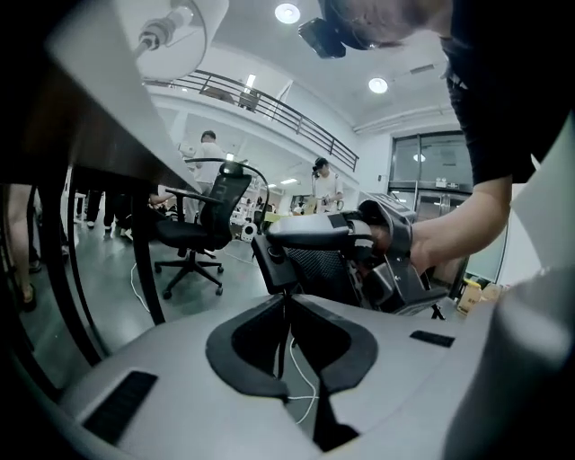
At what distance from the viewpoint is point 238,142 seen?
3.178 metres

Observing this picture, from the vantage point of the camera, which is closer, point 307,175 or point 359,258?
point 359,258

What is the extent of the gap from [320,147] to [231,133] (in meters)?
2.513

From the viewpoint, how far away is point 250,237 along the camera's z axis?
2775 mm

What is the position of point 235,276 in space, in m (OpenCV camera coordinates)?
(-0.546, 0.494, 1.339)

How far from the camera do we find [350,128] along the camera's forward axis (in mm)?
4162

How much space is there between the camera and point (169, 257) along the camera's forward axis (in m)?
1.184

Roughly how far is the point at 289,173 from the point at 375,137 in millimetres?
3466

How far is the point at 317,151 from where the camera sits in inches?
129.75

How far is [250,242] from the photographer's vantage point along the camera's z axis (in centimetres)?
282.9

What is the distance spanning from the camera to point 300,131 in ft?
10.951

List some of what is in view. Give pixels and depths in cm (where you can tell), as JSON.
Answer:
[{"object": "black office chair", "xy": [211, 207], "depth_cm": 80.7}, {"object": "shade", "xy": [171, 35]}]

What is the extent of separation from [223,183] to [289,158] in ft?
9.447

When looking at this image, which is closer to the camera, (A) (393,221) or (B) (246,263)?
(A) (393,221)

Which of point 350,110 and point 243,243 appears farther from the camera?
point 350,110

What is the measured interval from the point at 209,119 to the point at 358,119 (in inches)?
198.23

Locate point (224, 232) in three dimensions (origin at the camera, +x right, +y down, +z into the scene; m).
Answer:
(-0.512, 0.023, 1.037)

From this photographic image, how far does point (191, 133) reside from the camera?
8.965 ft
